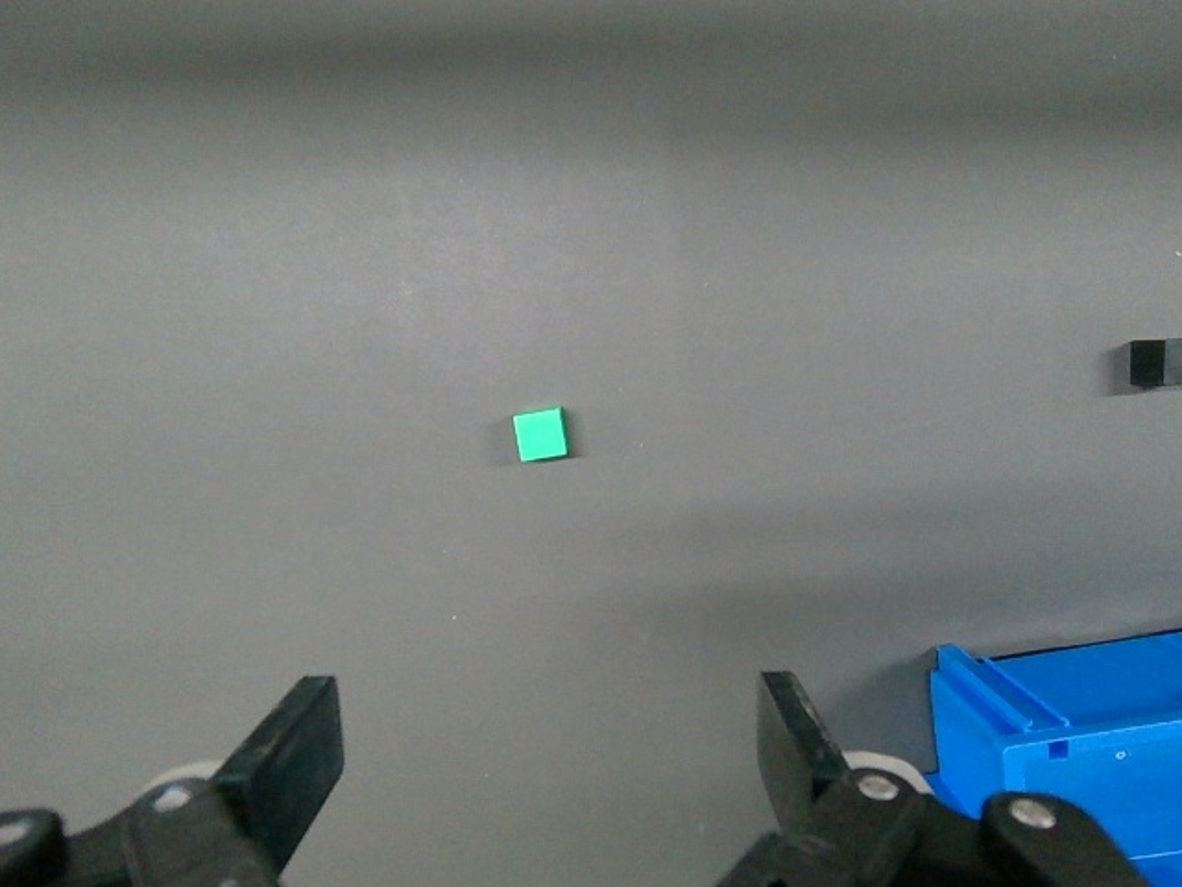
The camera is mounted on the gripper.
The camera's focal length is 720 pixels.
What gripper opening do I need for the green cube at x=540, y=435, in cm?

4.1 centimeters.

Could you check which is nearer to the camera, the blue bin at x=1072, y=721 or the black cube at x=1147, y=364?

The blue bin.

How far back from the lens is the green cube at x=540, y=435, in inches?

21.4 inches.

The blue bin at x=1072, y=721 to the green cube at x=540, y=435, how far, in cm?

41.8 centimeters.

